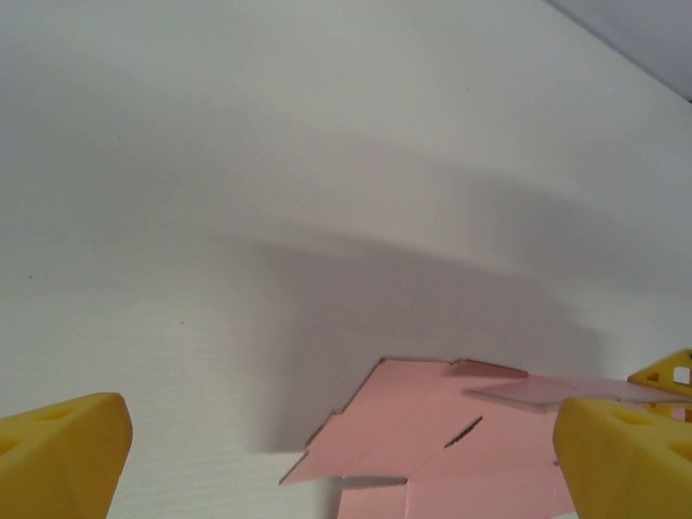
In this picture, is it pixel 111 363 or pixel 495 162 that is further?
pixel 495 162

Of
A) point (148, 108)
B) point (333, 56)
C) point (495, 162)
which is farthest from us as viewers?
point (495, 162)

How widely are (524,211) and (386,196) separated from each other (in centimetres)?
15.5

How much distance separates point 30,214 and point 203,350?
9.8cm

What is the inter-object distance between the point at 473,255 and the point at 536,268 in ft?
0.258

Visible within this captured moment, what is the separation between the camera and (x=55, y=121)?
7.79 inches

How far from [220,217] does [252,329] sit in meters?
0.063

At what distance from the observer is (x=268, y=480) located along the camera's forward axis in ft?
0.698

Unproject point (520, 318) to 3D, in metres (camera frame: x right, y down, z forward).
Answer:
(0.144, 0.048, 0.342)

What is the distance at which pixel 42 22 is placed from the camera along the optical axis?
204mm

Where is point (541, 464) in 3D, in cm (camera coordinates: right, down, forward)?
(14.6, 15.0, 30.8)

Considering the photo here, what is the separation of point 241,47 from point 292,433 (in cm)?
22.8

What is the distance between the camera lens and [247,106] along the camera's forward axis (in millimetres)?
253

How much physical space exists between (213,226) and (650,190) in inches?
21.35

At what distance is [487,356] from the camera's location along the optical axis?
1.029 ft

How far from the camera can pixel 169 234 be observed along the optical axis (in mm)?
214

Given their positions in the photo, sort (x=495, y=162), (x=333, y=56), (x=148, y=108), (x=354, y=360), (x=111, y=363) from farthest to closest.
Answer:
(x=495, y=162) > (x=333, y=56) > (x=354, y=360) > (x=148, y=108) > (x=111, y=363)

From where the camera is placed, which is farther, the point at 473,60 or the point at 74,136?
the point at 473,60

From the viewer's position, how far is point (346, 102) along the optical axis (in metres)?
0.294

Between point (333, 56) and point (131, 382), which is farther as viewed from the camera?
point (333, 56)

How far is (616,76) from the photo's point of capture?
0.540 metres

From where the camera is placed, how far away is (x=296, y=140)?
0.871 ft

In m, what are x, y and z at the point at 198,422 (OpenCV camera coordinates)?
(-0.069, 0.078, 0.202)
